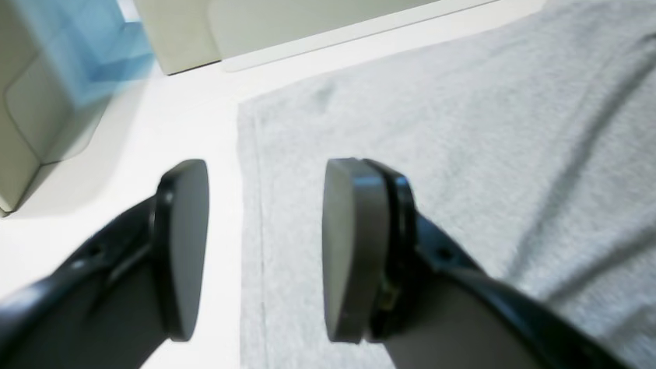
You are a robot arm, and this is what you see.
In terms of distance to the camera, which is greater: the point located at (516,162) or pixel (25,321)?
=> the point located at (516,162)
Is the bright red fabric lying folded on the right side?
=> It's grey, not red.
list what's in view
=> gripper fingers, grey fabric, white surface, beige panels
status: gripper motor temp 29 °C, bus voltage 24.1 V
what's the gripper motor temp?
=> The gripper motor is at 29 °C.
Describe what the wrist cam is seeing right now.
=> The two dark gripper fingers are open over a white surface with a grey heathered fabric lying on it. The fabric has a straight hemmed edge on the left and some folds on the right. Beige panels stand along the back, with a bluish translucent patch at the top left.
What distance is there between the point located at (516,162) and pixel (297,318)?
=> 199 millimetres
